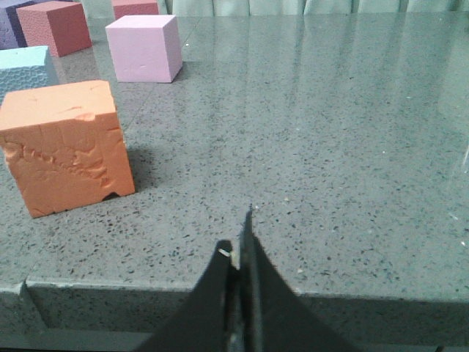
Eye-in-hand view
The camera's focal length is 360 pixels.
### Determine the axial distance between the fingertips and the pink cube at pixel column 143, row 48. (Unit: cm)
31.1 cm along the approach axis.

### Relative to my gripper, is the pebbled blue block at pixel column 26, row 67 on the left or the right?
It's left for the pebbled blue block at pixel column 26, row 67.

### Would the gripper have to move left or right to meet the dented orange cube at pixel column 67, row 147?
left

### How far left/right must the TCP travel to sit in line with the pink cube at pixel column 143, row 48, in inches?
Approximately 4.0 in left.

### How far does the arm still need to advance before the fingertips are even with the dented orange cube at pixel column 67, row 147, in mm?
99 mm forward.

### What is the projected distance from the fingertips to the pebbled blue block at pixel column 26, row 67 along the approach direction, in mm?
About 194 mm.

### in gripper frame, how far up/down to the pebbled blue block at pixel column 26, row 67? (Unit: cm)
The TCP, moving up or down in the tool frame to center on the pebbled blue block at pixel column 26, row 67, needs to go 4.4 cm up.

